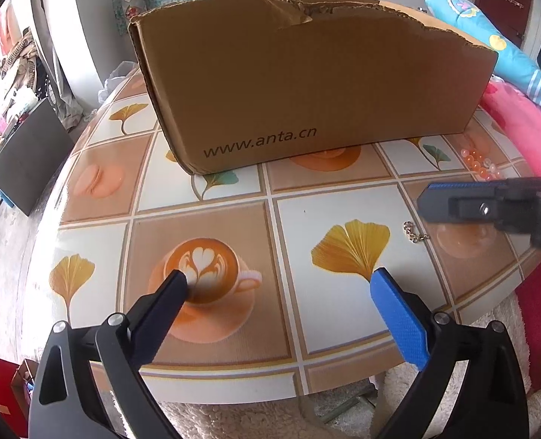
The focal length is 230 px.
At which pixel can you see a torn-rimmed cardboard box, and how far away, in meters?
[308, 75], 0.108 meters

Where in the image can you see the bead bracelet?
(481, 161)

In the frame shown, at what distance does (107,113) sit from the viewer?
0.222 metres

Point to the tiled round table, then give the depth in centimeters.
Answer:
[334,214], 13.9 centimeters

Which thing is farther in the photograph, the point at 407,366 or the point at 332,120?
the point at 332,120

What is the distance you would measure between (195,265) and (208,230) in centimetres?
2.3

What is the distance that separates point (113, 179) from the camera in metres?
0.161

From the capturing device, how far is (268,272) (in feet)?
0.398

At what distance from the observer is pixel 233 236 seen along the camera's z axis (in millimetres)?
133

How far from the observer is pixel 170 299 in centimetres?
9.3

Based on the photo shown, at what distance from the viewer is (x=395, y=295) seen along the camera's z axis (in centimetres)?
8.2

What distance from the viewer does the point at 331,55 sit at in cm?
9.8

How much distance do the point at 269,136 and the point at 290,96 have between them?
0.031 m

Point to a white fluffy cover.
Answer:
[240,424]

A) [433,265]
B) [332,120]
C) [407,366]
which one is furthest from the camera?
[332,120]

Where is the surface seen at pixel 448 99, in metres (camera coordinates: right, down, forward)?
(0.158, -0.106, 0.138)

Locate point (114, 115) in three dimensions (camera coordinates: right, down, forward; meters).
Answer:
(-0.197, -0.127, 0.216)

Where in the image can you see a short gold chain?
(413, 233)

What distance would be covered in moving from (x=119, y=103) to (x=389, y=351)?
1.229 feet

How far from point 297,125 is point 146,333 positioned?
0.140m

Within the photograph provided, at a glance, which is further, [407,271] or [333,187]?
[333,187]

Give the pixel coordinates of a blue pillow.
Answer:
[503, 45]

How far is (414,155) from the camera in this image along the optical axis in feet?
0.544
